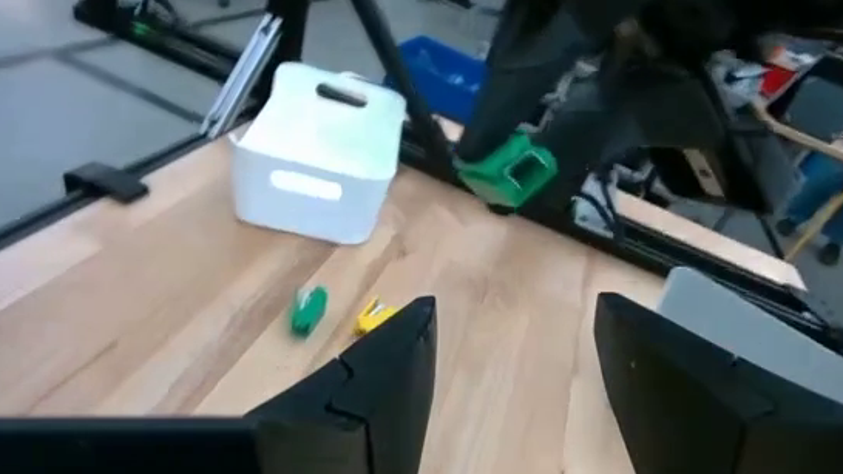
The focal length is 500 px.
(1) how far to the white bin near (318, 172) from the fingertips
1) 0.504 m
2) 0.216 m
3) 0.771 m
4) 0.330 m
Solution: 4
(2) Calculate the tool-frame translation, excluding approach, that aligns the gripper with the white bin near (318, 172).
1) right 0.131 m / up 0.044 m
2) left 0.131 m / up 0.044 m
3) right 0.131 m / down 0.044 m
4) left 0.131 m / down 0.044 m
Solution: 4
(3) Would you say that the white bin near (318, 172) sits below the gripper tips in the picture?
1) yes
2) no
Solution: 2
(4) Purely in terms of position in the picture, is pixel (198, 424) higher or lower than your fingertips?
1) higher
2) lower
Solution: 2
